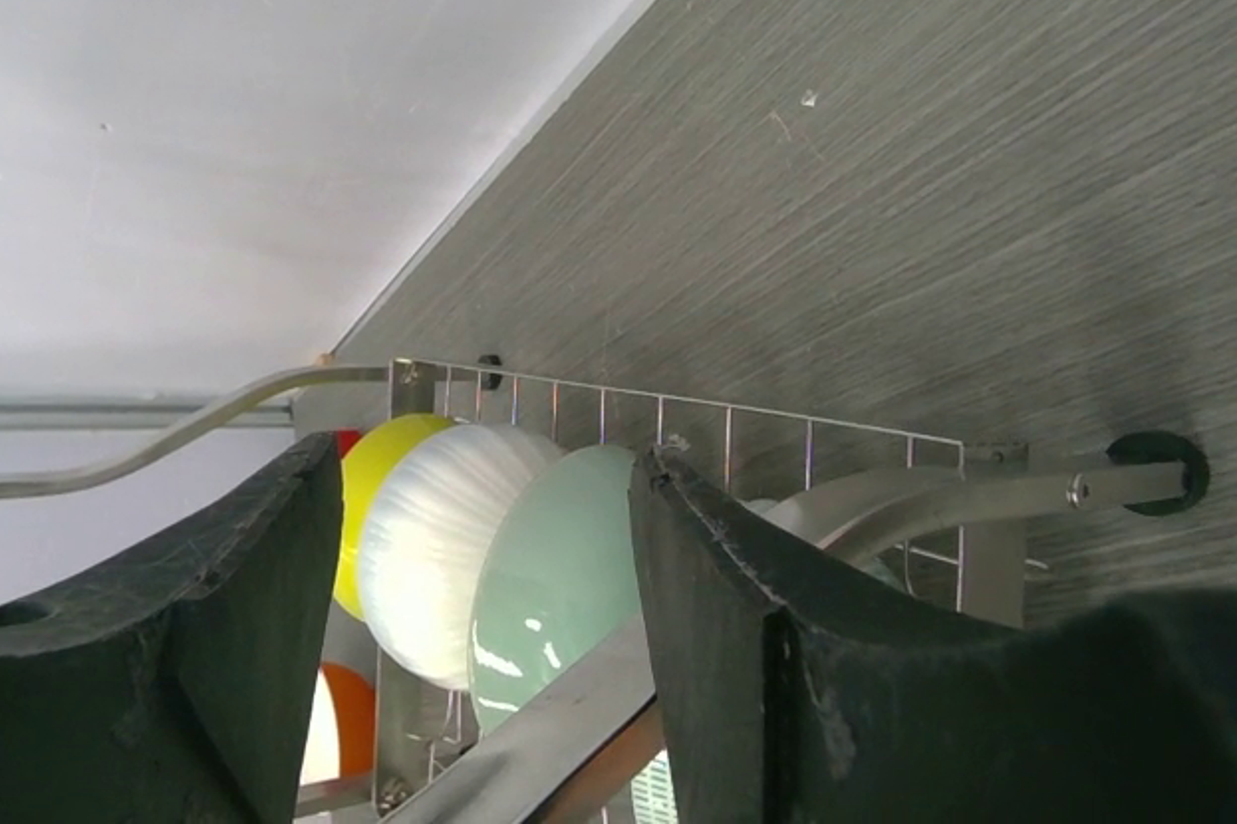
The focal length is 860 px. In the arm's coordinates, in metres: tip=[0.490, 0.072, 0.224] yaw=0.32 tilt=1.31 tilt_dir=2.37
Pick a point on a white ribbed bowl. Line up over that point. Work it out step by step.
White ribbed bowl: pixel (457, 481)
Where the gripper would land: (1089, 475)
Gap right in the image ~ -0.177 m
Gap up in the image ~ 0.001 m
Image right, in the arm's axes = (cos(yaw), sin(yaw)) = (cos(0.32), sin(0.32)) = (0.949, 0.315)
Image up, in the arm's axes = (-sin(yaw), cos(yaw)) = (-0.315, 0.949)
Move = gap right * image right + gap up * image up = -0.177 * (0.949, 0.315) + 0.001 * (-0.315, 0.949) = (-0.168, -0.055) m
New position = tip + move = (0.490, 0.072) + (-0.168, -0.055) = (0.322, 0.017) m
Distance to move = sqrt((-0.168)**2 + (-0.055)**2) = 0.177 m
Lined up before the move (within 0.02 m)? 0.177 >= 0.02, so no
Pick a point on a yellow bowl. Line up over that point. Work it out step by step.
Yellow bowl: pixel (374, 455)
Where the gripper would land: (1089, 475)
Gap right in the image ~ -0.236 m
Gap up in the image ~ 0.013 m
Image right, in the arm's axes = (cos(yaw), sin(yaw)) = (cos(0.32), sin(0.32)) = (0.949, 0.315)
Image up, in the arm's axes = (-sin(yaw), cos(yaw)) = (-0.315, 0.949)
Move = gap right * image right + gap up * image up = -0.236 * (0.949, 0.315) + 0.013 * (-0.315, 0.949) = (-0.228, -0.062) m
New position = tip + move = (0.490, 0.072) + (-0.228, -0.062) = (0.262, 0.010) m
Distance to move = sqrt((-0.228)**2 + (-0.062)**2) = 0.236 m
Lined up before the move (within 0.02 m)? 0.236 >= 0.02, so no
